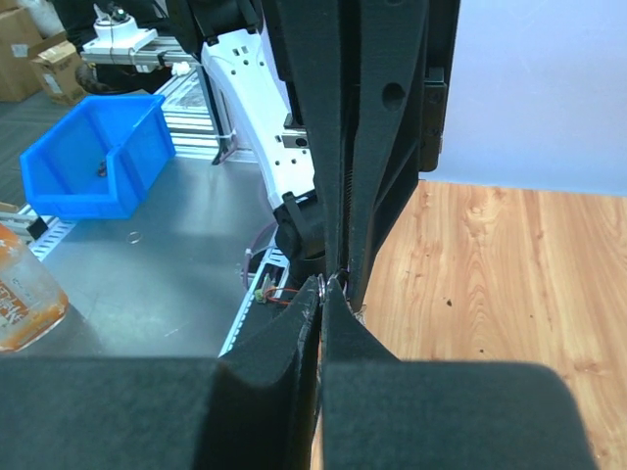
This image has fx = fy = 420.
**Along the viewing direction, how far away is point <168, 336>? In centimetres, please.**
53.4 cm or so.

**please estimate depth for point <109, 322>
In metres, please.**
Looks like 0.559 m.

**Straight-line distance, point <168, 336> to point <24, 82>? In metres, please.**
3.398 m

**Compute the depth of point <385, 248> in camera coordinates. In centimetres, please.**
The camera is 61.1 cm from point <385, 248>.

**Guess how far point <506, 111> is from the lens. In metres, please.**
0.666 m, roughly.

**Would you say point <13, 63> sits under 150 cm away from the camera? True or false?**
False.

